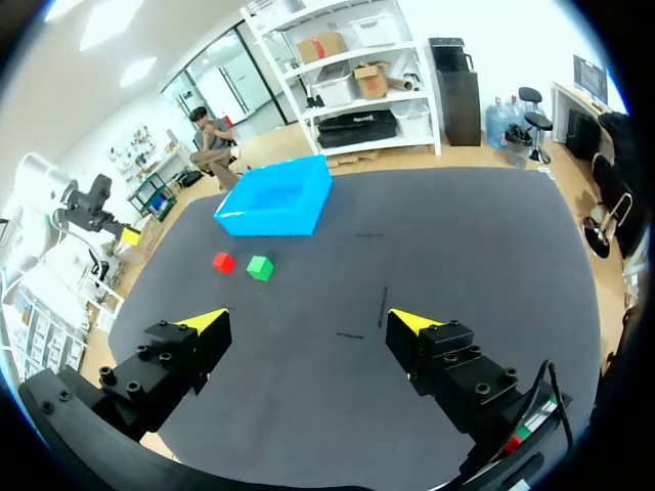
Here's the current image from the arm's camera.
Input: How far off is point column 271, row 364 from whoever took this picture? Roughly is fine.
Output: Somewhere near 26 centimeters.
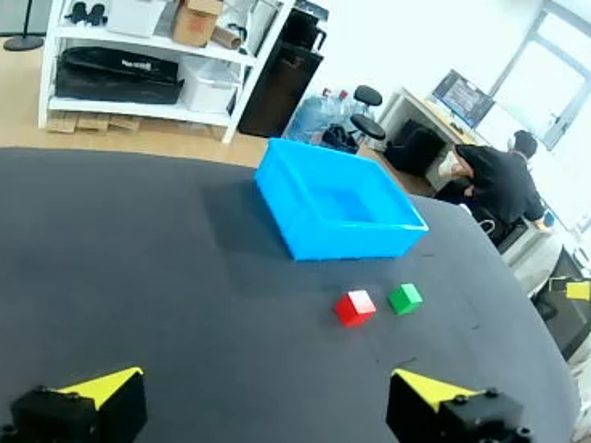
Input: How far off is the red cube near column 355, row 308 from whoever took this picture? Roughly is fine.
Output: Somewhere near 36 centimeters.
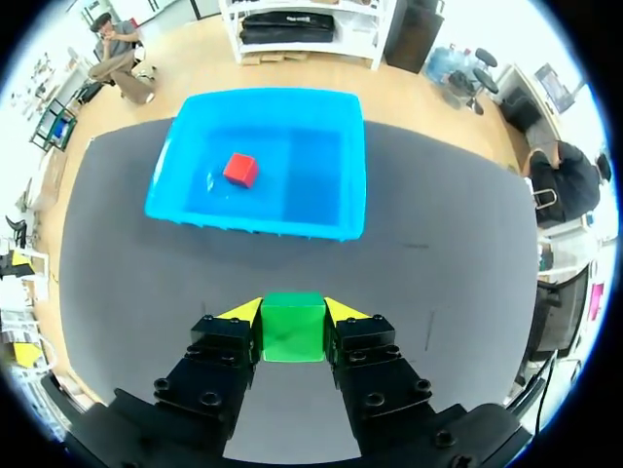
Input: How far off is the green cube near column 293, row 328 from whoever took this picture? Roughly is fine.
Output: Somewhere near 10 centimeters.
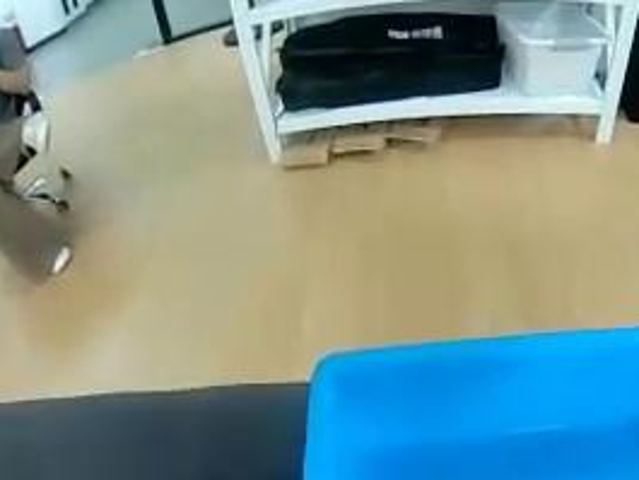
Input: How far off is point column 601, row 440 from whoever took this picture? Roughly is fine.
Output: Somewhere near 19 centimeters.
